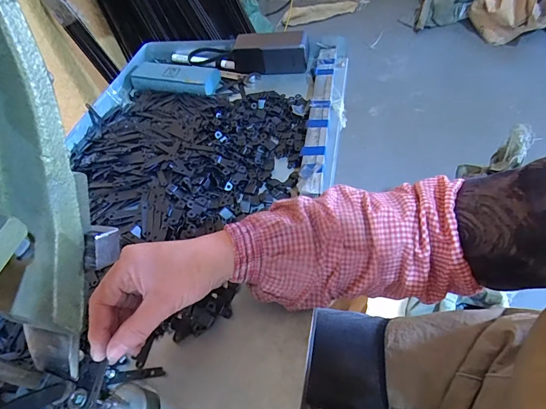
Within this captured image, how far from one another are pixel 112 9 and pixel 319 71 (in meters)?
1.298

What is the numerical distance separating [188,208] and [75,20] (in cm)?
113.9

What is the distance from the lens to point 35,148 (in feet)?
0.548

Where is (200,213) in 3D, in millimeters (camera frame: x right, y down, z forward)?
(-89, 11, 430)

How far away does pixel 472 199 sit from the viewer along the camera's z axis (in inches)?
12.27

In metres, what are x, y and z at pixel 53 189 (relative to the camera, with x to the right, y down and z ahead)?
(-0.109, -0.008, 0.174)

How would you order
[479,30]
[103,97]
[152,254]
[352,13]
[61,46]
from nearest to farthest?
[152,254]
[103,97]
[61,46]
[479,30]
[352,13]

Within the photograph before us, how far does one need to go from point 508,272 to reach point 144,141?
1.562 ft

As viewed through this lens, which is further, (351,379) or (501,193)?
(351,379)

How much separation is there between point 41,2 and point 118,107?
0.950 metres

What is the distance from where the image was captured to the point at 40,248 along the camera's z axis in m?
0.184

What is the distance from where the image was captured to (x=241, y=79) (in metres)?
0.629

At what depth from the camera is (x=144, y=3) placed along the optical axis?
1.381 m

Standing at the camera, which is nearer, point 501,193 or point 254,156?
point 501,193

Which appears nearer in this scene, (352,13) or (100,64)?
(100,64)

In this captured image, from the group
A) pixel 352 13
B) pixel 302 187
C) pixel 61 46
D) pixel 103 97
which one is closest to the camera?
pixel 302 187

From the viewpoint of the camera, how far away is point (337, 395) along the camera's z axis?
508mm

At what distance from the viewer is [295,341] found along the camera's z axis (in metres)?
0.340

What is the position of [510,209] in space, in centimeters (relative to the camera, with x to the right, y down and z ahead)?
(19.1, 0.4, 28.2)

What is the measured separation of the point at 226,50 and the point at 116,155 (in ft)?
0.983

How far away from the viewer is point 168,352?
35.2 cm

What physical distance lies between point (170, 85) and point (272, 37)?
0.638ft

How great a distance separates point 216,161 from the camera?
0.485 metres
